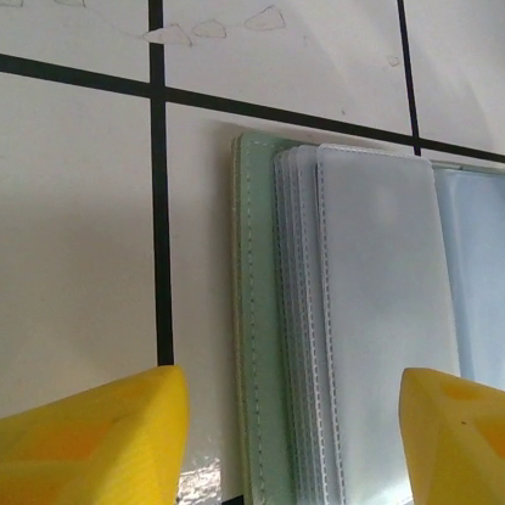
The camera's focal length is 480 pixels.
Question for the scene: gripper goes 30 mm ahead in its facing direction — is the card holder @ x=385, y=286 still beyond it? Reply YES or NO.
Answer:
YES
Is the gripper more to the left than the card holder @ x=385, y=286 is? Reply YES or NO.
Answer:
YES
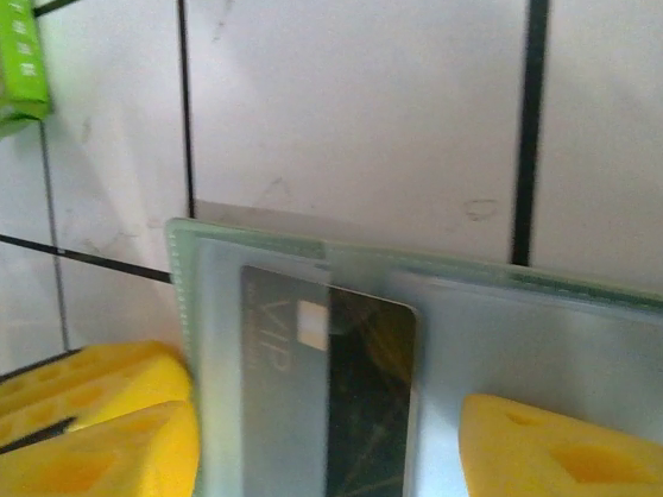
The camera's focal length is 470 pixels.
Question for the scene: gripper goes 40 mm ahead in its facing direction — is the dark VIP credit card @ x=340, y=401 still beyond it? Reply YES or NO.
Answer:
NO
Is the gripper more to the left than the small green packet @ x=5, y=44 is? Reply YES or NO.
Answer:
NO
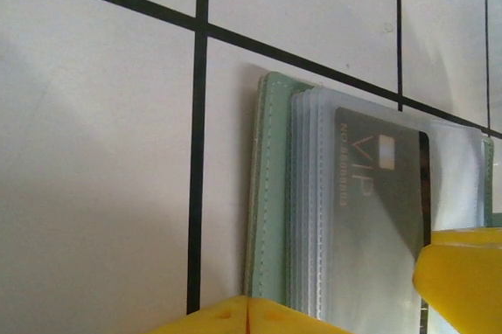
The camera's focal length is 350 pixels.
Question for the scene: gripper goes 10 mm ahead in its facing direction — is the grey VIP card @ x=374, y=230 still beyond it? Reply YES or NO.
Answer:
YES
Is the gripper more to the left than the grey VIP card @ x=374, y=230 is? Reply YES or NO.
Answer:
YES
